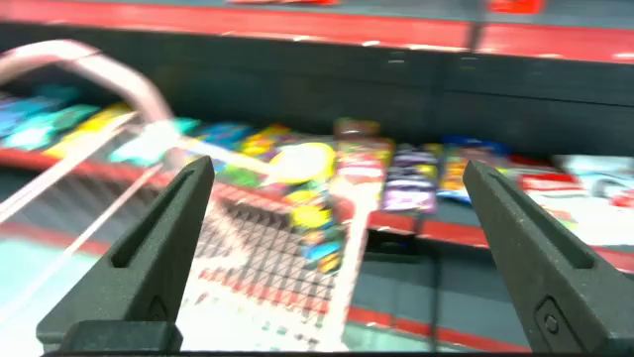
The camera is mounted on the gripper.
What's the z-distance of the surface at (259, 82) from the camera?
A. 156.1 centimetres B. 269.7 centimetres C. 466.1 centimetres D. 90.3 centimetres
D
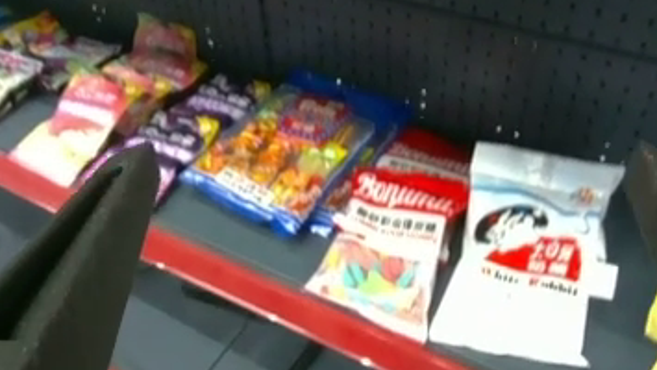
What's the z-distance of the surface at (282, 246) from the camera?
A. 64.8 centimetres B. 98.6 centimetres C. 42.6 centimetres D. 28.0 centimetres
A
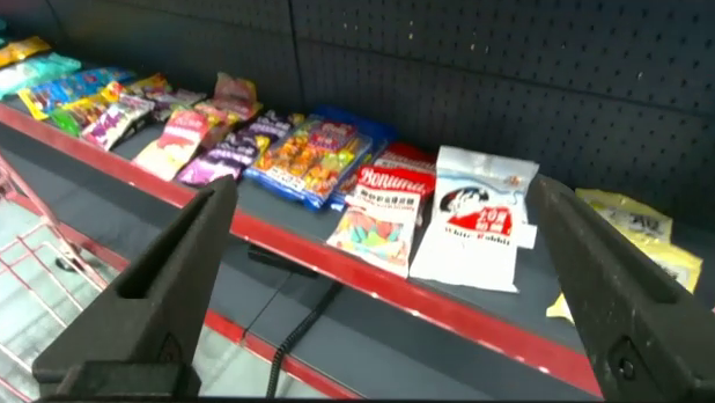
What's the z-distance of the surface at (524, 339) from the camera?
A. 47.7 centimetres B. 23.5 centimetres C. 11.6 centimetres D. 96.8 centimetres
A
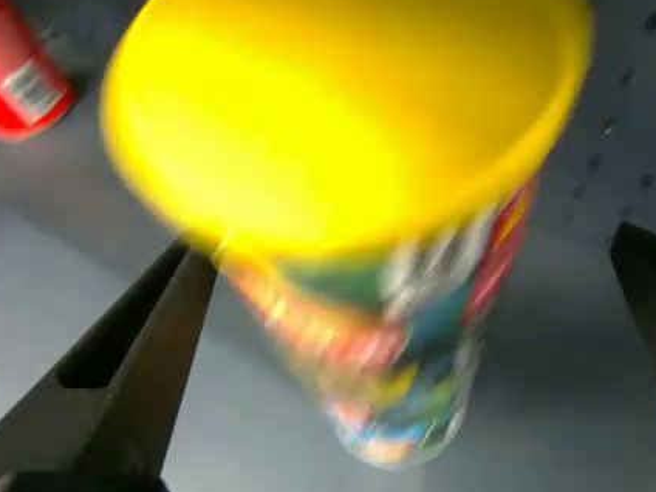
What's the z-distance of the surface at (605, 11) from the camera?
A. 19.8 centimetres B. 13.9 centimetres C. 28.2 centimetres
A
